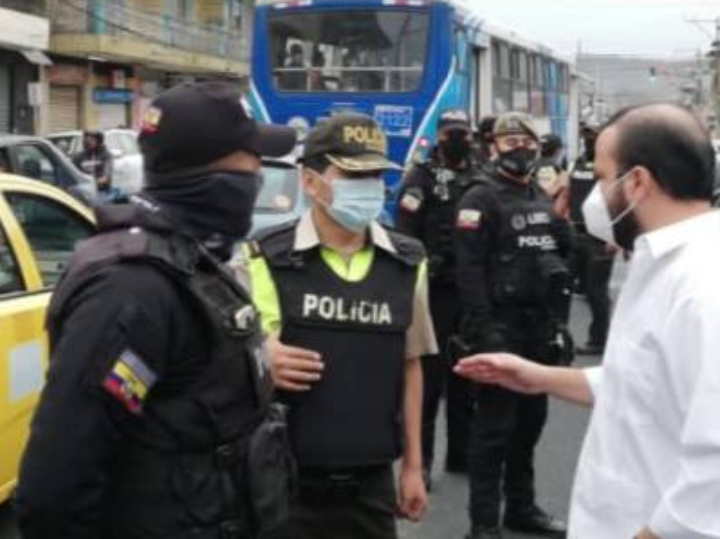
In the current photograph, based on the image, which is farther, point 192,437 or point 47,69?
point 47,69

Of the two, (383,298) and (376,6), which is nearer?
(383,298)

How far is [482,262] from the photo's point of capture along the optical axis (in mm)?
5610

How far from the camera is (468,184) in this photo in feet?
19.4

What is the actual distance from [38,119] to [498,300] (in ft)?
89.7

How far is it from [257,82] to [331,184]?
1445 centimetres

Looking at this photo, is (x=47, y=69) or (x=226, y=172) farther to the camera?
(x=47, y=69)

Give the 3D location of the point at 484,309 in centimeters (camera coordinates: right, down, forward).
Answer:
(53, 17, 557)

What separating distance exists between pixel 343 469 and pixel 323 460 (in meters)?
0.06

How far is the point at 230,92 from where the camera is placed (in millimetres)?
2413

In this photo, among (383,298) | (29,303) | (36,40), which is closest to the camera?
(383,298)

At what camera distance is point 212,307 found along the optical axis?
2201 mm

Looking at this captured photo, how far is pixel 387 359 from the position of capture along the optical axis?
3.38 meters

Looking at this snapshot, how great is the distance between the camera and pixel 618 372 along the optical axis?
8.58ft

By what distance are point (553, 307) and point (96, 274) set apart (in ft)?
12.8

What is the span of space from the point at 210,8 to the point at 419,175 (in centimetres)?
3752

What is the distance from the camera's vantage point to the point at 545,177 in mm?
8297

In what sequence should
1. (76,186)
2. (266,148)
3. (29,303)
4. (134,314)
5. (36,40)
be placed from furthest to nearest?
1. (36,40)
2. (76,186)
3. (29,303)
4. (266,148)
5. (134,314)

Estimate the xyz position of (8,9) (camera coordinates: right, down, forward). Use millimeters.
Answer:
(-8117, -6004, 29445)

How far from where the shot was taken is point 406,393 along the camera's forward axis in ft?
11.6

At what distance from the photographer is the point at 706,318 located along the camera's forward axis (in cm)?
242

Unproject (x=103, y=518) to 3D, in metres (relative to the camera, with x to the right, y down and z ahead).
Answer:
(-0.44, 0.43, 2.17)

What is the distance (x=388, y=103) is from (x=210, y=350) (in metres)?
14.8
